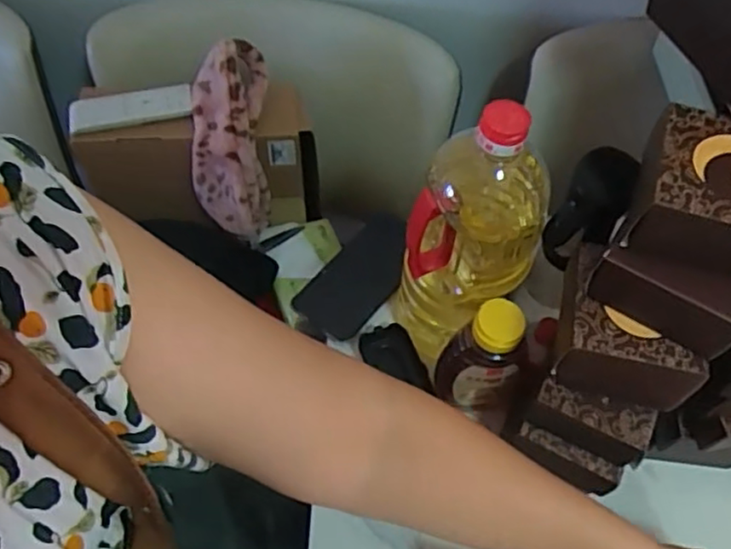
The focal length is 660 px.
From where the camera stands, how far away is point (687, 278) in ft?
1.344

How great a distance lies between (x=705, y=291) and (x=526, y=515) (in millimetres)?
183

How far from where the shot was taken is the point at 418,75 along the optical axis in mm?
799

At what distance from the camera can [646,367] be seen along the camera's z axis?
0.425 m

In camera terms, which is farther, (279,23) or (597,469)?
(279,23)

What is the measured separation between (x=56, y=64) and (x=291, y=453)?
26.79 inches

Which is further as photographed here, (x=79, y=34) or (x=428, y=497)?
(x=79, y=34)

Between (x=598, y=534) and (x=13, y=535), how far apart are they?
35.7 centimetres

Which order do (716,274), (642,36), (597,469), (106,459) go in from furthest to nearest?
(642,36)
(597,469)
(716,274)
(106,459)

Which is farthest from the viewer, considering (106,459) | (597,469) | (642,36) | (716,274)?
(642,36)

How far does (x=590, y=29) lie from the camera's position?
782mm

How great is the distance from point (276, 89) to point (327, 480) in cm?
59.1

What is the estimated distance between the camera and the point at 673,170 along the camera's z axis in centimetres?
38.4

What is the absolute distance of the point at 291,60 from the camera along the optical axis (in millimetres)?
822

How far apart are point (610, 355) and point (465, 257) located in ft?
0.534

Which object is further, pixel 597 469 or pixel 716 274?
pixel 597 469

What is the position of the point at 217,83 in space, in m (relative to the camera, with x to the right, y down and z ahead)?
(-0.161, -0.207, 0.717)

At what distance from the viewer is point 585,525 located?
441 mm

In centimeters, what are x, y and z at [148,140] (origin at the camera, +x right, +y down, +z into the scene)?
(-24.4, -15.1, 73.9)

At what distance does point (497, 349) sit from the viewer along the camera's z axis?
1.723 feet

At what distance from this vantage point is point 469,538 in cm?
43.7

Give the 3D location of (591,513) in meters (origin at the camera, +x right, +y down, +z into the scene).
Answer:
(0.153, 0.161, 0.444)

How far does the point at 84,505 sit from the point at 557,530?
0.302m
